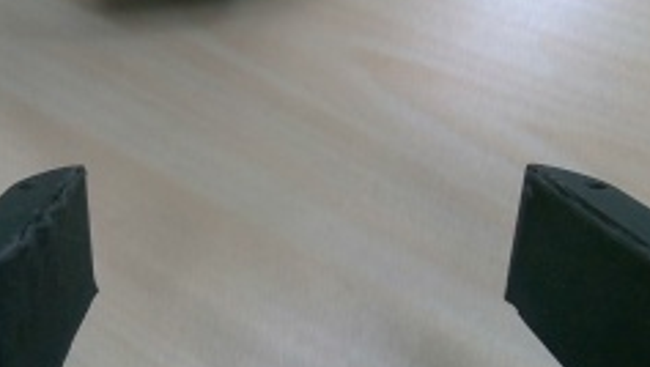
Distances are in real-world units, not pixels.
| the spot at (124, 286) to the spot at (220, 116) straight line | 5 cm |
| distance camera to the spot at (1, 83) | 17 cm |
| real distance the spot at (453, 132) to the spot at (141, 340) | 10 cm |
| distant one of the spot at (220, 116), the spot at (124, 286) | The spot at (220, 116) |
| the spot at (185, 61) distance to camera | 17 cm |
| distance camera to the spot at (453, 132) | 17 cm |
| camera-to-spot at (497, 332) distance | 13 cm |
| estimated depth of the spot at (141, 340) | 13 cm |
